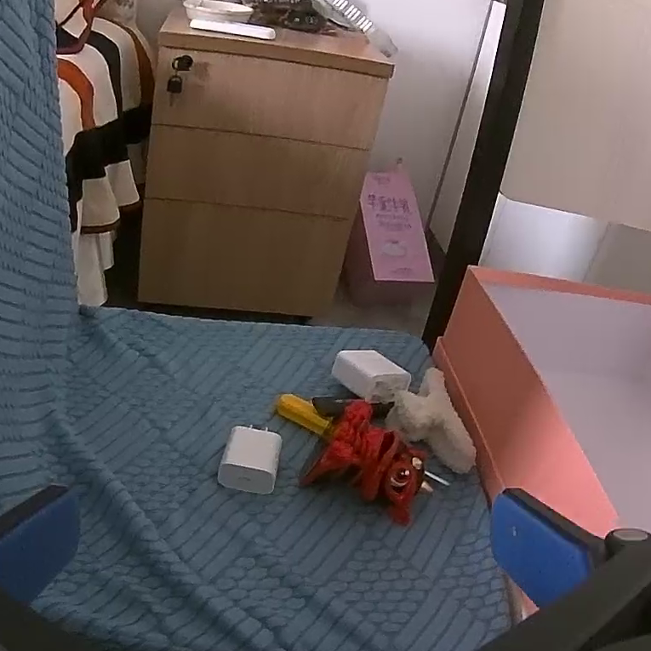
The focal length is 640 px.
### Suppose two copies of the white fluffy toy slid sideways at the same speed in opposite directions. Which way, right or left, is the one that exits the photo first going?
Right.

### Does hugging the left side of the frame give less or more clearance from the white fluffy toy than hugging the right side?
More.

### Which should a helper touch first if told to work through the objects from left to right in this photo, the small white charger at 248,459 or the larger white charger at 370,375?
The small white charger.

